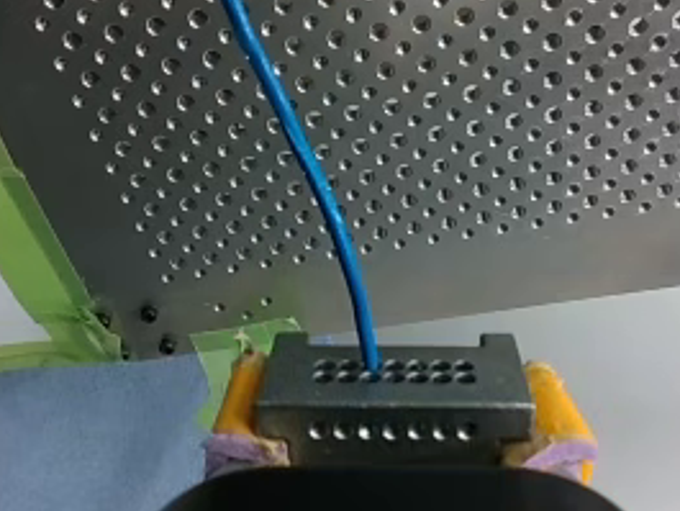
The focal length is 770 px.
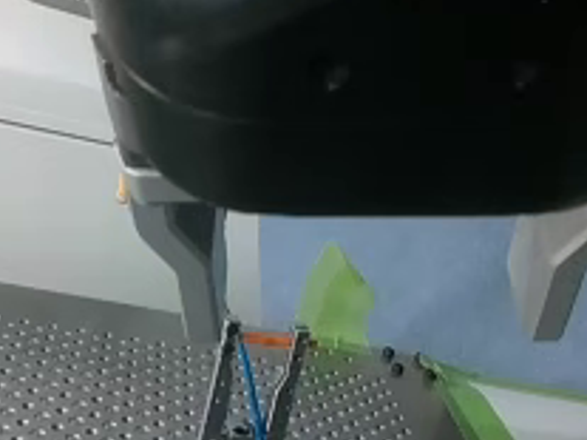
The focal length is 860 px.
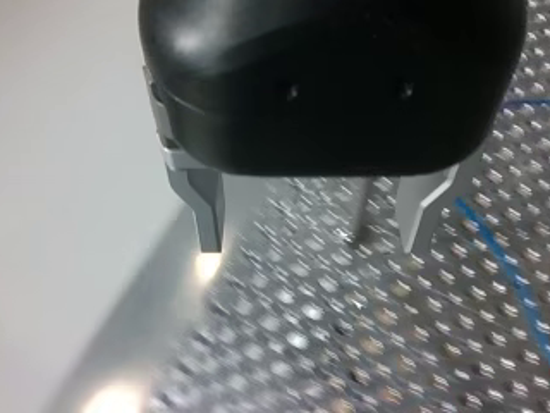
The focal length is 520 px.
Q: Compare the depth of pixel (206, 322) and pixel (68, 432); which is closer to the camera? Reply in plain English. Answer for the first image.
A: Pixel (206, 322), I think.
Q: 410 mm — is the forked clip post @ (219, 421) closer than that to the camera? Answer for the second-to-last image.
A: Yep
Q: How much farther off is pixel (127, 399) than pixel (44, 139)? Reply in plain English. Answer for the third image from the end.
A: It's 247 mm farther away.
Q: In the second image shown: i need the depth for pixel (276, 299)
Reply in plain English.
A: About 955 mm.
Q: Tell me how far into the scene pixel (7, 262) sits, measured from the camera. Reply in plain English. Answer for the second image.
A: Its depth is about 1110 mm.
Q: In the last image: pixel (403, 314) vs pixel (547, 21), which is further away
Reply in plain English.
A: It's pixel (547, 21).
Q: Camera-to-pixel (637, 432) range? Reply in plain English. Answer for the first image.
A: 665 mm or so.
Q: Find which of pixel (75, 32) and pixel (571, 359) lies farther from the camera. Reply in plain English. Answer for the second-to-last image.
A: Looks like pixel (75, 32).
